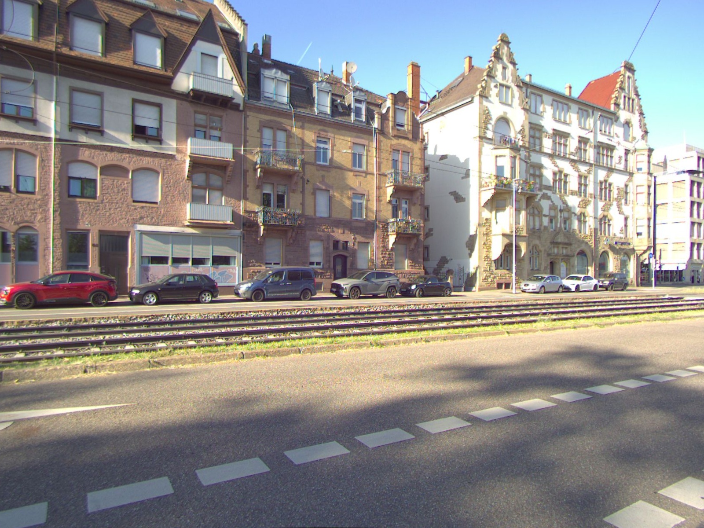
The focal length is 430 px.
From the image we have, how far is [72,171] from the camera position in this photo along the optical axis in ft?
71.3

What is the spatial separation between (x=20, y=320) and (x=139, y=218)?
12978 mm

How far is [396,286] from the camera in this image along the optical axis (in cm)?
2716

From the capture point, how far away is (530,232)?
4197 cm

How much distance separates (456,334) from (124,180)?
2080cm

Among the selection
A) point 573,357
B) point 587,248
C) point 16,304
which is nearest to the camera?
point 573,357

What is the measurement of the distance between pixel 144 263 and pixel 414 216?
18790 mm

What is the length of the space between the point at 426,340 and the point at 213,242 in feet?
65.1

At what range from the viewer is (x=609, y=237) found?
49.6m

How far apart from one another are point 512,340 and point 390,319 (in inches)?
186

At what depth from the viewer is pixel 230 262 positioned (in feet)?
85.6

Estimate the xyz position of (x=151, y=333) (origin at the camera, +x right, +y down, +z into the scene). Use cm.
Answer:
(-446, 148, 937)

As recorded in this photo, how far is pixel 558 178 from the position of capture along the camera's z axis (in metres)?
44.6

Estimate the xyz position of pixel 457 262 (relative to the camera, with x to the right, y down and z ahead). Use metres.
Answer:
(9.30, -0.16, 39.09)

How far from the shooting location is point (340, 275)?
2580 centimetres

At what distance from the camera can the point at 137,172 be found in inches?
922

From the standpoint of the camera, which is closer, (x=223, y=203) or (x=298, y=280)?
(x=298, y=280)

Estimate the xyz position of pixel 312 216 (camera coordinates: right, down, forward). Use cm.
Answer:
(-269, -310, 2922)

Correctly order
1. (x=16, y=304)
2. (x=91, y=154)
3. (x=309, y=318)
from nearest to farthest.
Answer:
(x=309, y=318), (x=16, y=304), (x=91, y=154)

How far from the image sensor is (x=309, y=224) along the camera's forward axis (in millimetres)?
29116

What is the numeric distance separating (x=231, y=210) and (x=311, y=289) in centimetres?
726

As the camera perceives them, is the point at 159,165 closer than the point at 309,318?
No

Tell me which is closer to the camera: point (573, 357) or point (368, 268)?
point (573, 357)
